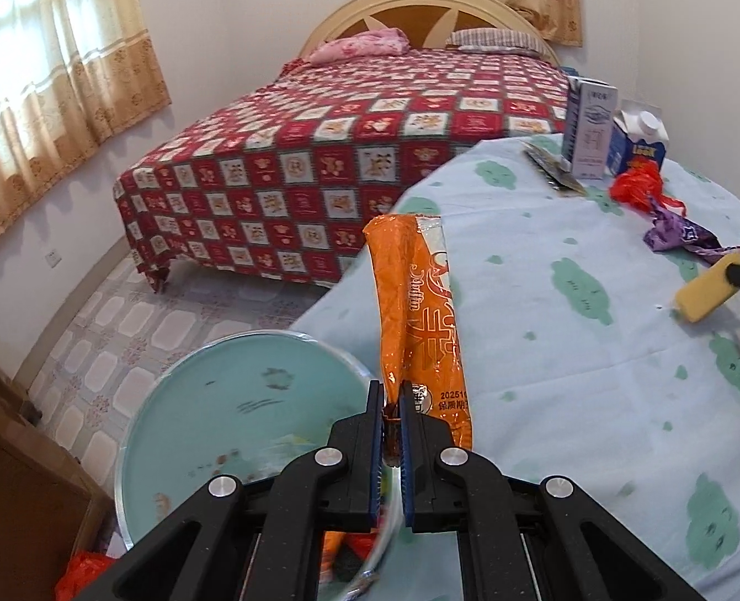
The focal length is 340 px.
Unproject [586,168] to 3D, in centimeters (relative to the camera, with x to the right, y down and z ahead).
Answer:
(26.9, -16.9, 34.2)

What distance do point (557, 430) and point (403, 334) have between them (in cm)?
10.7

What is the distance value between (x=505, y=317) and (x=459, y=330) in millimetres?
34

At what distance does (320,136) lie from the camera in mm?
646

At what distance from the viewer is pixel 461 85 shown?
804 millimetres

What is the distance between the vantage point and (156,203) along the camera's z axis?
0.97 m

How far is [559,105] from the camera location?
0.58m

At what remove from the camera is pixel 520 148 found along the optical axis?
39.9cm

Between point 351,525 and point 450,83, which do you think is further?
point 450,83

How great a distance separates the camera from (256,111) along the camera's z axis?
1.01 m

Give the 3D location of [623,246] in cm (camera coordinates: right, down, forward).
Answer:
(24.1, -5.3, 25.7)

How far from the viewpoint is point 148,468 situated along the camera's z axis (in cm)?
21.1

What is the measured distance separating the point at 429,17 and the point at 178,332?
2454 mm

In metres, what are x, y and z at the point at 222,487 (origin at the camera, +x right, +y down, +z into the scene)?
(-0.034, 0.041, 0.063)

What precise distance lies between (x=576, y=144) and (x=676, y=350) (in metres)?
0.27

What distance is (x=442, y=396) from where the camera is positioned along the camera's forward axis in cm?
12.6

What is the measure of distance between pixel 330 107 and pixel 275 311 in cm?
69.7

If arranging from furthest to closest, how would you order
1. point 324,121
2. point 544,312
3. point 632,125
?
point 324,121 > point 632,125 > point 544,312

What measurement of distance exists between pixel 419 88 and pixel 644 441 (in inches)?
35.91

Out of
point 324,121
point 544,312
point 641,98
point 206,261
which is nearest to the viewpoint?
point 544,312

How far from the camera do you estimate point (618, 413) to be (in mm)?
153

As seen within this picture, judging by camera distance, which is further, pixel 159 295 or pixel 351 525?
pixel 159 295

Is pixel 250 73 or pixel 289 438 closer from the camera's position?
pixel 289 438
